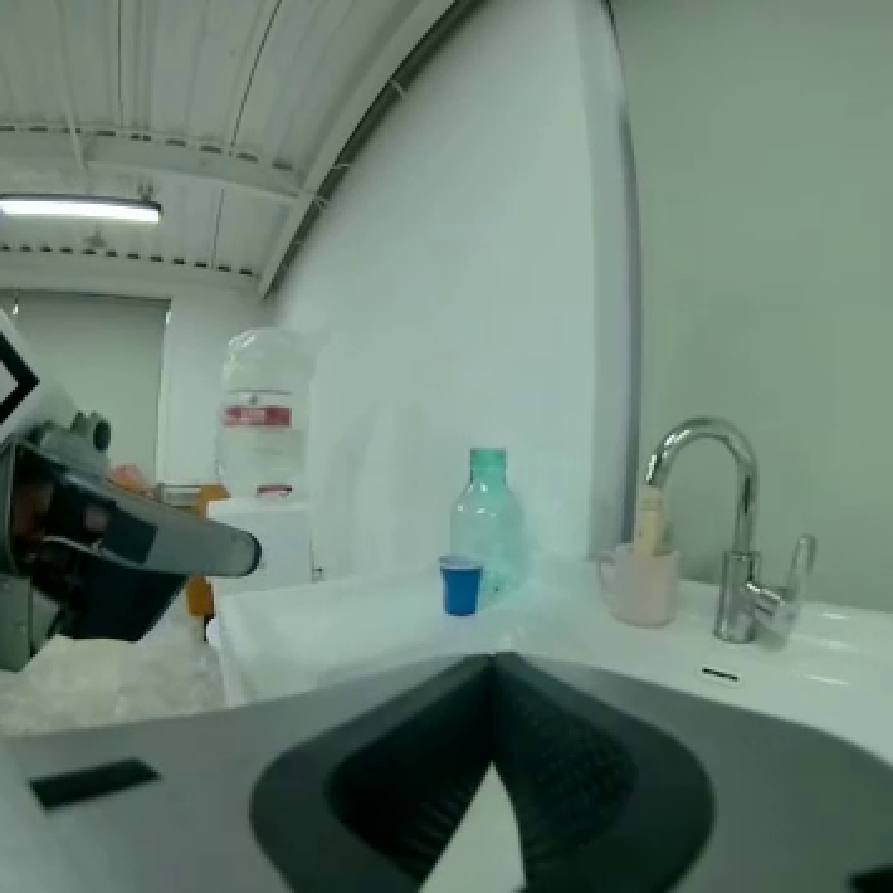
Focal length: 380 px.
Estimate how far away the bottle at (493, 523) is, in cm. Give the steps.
Real span ≈ 12.4 cm
Endpoints: (451, 523), (524, 523)
Span in the image = 524 − 451 = 73 px
Depth = focal length × real span ÷ span in the image = 380 × 12.4 ÷ 73 = 64.5 cm
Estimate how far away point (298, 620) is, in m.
0.44
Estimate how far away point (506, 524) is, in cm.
62.1
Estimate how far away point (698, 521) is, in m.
0.61
